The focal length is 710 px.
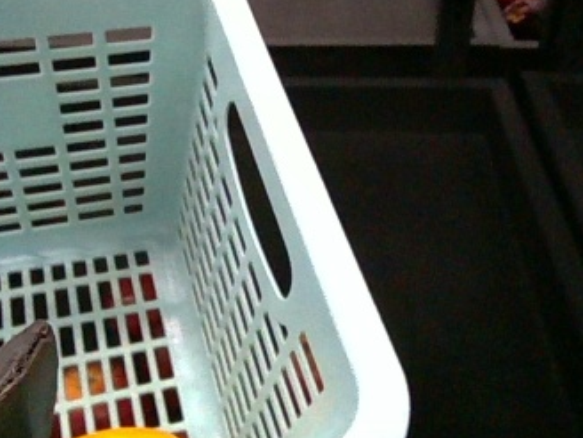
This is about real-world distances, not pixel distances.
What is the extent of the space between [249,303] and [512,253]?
42.3cm

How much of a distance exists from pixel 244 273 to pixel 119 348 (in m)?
0.130

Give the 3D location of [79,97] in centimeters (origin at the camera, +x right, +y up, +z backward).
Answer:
(-11.8, 6.8, -39.0)

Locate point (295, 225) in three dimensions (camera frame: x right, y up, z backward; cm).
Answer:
(0.2, -0.2, -27.2)

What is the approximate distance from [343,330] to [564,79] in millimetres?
718

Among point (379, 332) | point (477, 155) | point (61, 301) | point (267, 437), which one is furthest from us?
point (477, 155)

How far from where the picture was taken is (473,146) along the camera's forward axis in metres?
0.862

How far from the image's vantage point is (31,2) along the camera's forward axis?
1.170 ft

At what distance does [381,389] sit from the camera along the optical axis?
229mm

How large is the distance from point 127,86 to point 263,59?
0.107 meters

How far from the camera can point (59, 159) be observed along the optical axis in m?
0.419

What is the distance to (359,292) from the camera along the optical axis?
0.836 feet

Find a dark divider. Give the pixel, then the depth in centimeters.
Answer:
(550, 209), 66.7 centimeters

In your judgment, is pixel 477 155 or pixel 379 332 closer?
pixel 379 332

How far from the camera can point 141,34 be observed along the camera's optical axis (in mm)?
389

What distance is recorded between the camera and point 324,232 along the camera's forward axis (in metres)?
0.270

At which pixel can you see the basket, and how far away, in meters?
(315,348), 0.266 meters

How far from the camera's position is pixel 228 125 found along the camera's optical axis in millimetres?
350

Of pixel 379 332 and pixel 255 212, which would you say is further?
pixel 255 212
